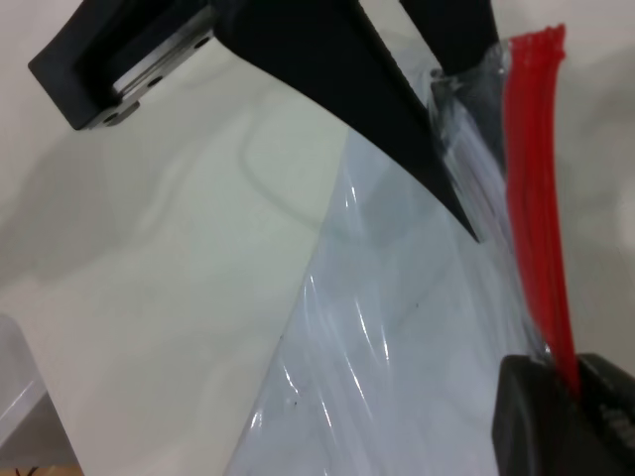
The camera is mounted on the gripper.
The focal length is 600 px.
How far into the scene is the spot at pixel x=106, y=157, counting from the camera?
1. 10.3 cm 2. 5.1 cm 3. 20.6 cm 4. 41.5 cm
4
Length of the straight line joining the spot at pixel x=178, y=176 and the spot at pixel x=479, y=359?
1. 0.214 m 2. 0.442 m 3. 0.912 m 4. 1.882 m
1
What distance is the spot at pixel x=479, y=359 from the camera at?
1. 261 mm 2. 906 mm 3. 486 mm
1
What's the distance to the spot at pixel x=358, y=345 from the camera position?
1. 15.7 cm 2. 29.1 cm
2
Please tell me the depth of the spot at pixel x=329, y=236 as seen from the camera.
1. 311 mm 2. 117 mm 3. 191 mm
1
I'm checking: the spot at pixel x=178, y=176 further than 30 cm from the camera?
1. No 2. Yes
2
